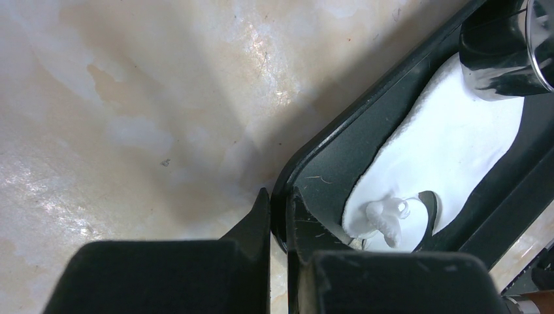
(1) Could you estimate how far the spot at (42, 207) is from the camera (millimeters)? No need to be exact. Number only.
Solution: 109
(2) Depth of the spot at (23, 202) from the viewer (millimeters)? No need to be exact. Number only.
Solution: 106
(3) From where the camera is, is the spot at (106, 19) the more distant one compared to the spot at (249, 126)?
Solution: no
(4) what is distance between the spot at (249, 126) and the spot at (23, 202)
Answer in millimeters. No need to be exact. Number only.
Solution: 94
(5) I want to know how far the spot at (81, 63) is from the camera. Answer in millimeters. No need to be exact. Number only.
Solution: 101
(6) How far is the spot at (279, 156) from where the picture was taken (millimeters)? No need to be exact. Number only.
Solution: 151
